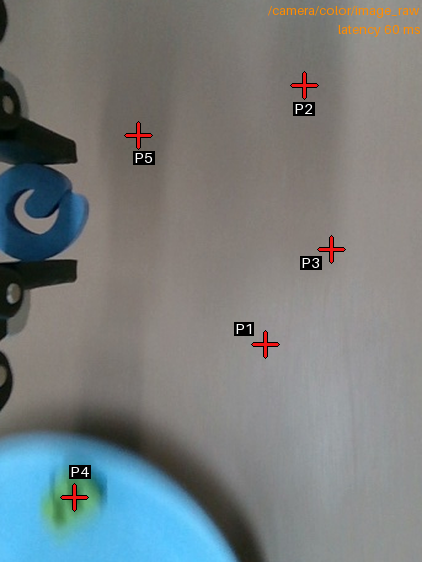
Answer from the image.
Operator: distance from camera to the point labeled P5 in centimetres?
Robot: 23.7 cm
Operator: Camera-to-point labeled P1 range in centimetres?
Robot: 23.3 cm
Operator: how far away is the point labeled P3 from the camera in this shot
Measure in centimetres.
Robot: 22.3 cm
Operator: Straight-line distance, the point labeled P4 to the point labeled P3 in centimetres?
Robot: 17.7 cm
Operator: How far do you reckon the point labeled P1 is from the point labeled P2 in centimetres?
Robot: 12.6 cm
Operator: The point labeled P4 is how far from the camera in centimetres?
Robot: 24.7 cm
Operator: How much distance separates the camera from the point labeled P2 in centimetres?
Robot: 21.8 cm
